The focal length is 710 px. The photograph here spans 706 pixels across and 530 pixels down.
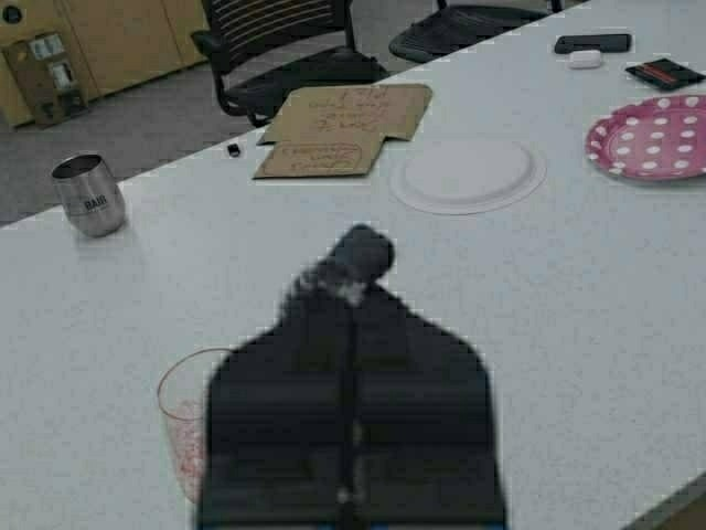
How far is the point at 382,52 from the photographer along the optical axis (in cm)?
359.4

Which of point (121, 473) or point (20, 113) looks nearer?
point (121, 473)

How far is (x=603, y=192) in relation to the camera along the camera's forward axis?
0.883m

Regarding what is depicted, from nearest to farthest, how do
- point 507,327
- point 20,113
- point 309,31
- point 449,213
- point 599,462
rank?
1. point 599,462
2. point 507,327
3. point 449,213
4. point 309,31
5. point 20,113

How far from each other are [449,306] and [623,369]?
19.4cm

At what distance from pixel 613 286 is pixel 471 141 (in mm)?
366

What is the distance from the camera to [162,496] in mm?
627

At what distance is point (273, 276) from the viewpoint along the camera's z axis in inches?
34.08

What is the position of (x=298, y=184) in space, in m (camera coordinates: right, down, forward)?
(-0.119, -0.096, 1.035)

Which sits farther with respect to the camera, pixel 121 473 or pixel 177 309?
pixel 177 309

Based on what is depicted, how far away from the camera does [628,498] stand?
54.6 centimetres

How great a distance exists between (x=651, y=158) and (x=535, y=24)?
22.43 inches

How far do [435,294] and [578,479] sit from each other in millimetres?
274

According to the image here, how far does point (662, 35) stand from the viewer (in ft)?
4.041

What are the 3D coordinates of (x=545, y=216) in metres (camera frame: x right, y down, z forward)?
(0.202, -0.041, 0.863)

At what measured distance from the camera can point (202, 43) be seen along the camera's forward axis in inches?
78.17

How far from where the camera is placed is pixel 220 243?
3.109ft

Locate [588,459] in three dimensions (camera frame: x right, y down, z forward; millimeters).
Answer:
(171, 172, 580)

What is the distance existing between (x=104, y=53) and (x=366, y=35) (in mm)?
1440

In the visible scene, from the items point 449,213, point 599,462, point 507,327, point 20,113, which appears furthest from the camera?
point 20,113

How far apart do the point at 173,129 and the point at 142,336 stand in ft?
9.292

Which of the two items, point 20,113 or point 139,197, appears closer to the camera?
point 139,197

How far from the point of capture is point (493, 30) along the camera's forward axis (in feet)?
7.062
